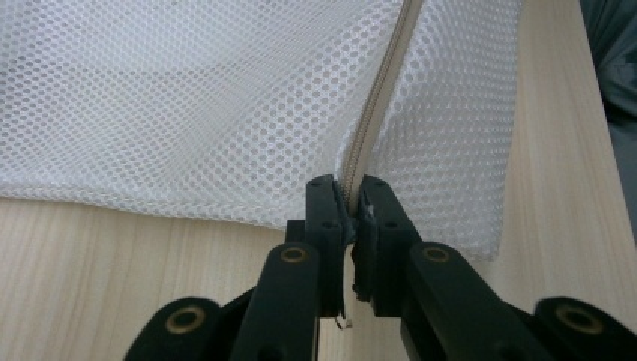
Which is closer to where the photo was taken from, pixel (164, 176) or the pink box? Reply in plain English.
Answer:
The camera can't see the pink box from here.
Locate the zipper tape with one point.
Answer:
(350, 197)
